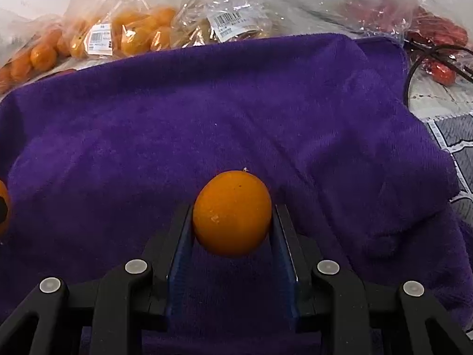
Query: Give me the width of the round fruit @ (232, 206), please. I need it in mm. Tell me briefly.
Result: Probably around 30 mm.
Query: What's the depth to the round fruit @ (232, 206), in mm? Tell me briefly.
Result: It's about 102 mm away.
